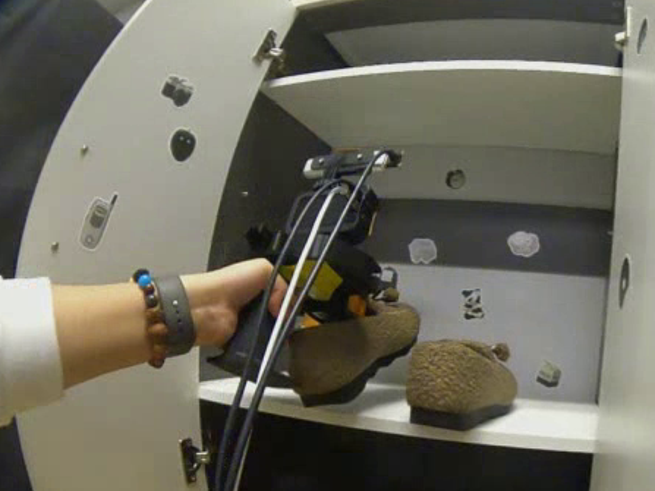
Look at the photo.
How far does the camera sit from the surface at (349, 87), in centimeters?
62.6
Please report the distance between the lens and the surface at (482, 466). Use centimeters.
59.8
Depth-wise, the surface at (591, 217) or the surface at (449, 419): which comes first?
surface at (449, 419)
closest to cam between the surface at (649, 305) and the surface at (200, 351)?
surface at (649, 305)
